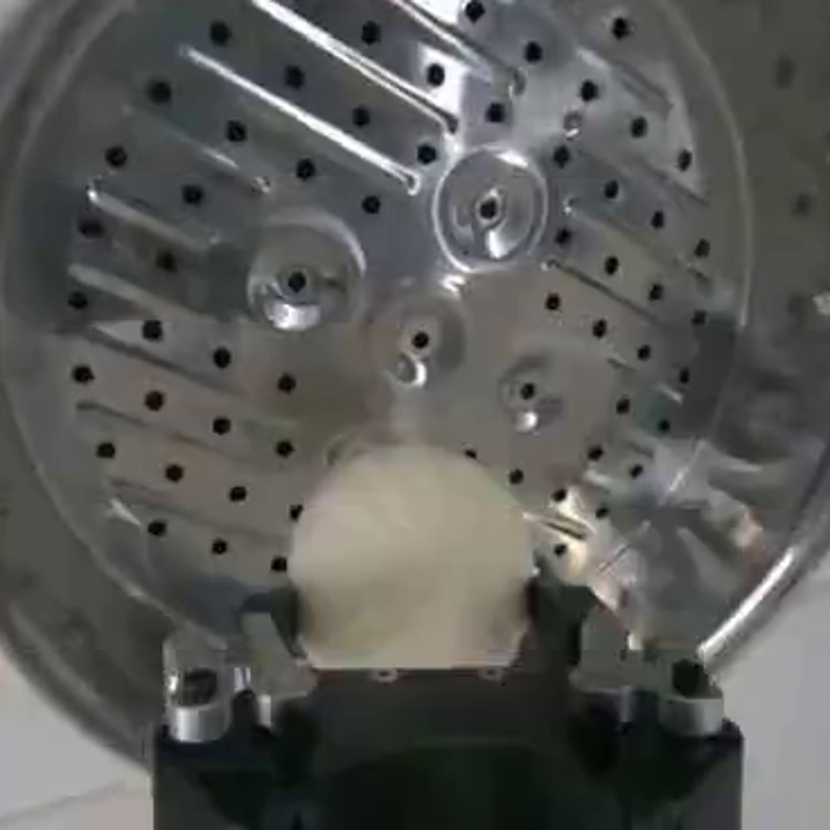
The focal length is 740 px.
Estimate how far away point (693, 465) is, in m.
0.306
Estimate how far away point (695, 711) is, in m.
0.127
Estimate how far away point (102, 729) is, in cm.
20.7
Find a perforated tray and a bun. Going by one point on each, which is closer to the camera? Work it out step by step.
Perforated tray: pixel (425, 339), depth ~ 26.9 cm
Bun: pixel (409, 558), depth ~ 21.4 cm
Compare the depths: 21.4 < 26.9
Closer: bun
